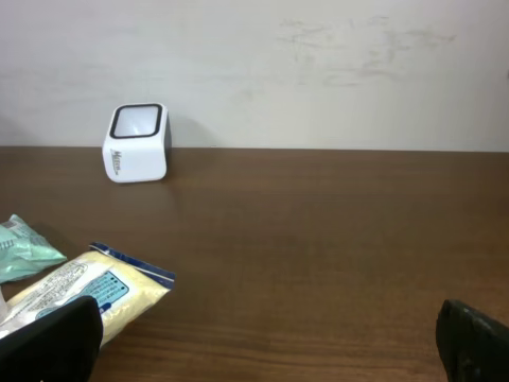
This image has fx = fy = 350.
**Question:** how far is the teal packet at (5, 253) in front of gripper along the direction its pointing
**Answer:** 0.209 m forward.

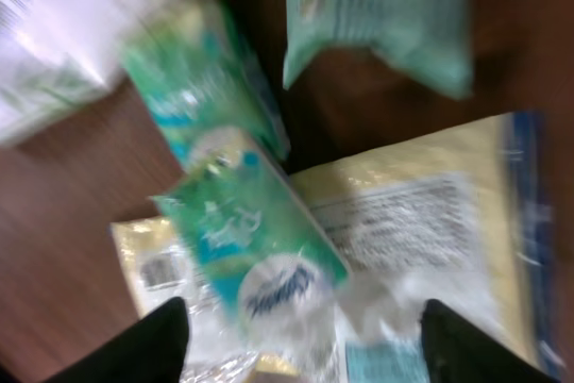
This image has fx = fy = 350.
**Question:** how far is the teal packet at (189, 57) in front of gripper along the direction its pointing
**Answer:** 0.078 m forward.

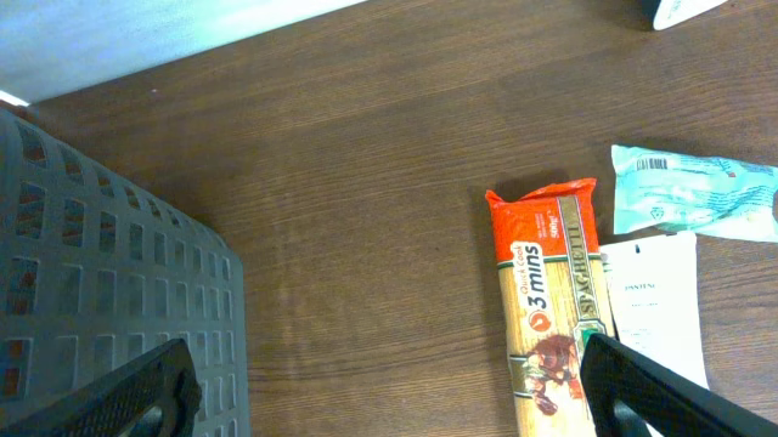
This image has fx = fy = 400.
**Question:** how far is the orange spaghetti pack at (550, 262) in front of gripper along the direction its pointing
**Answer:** 0.203 m forward.

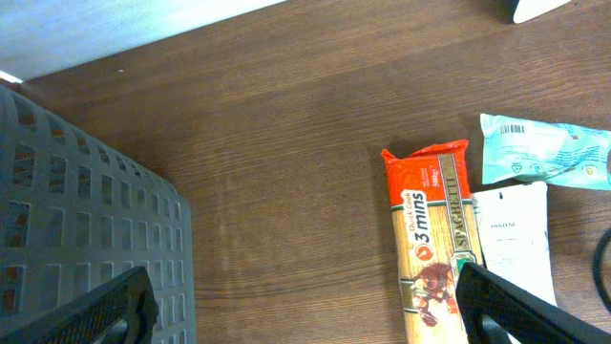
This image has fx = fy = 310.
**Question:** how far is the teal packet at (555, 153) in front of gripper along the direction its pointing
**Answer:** 0.222 m forward.

